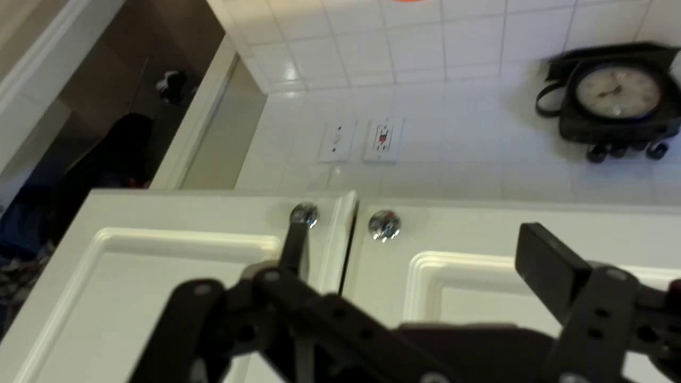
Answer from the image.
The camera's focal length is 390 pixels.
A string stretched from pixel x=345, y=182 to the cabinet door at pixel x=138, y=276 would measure 0.47 m.
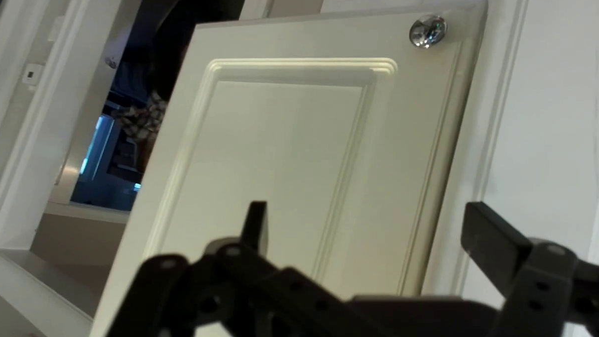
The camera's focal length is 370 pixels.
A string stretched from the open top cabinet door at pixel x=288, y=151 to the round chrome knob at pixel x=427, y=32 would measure 0.17 m.
